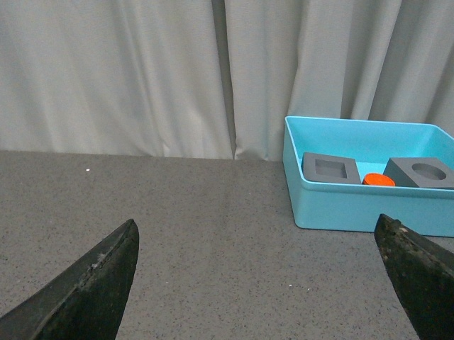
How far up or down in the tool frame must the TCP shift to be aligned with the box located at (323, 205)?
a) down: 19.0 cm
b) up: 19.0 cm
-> a
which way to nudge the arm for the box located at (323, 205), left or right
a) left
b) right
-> b
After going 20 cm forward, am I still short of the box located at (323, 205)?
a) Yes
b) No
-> a
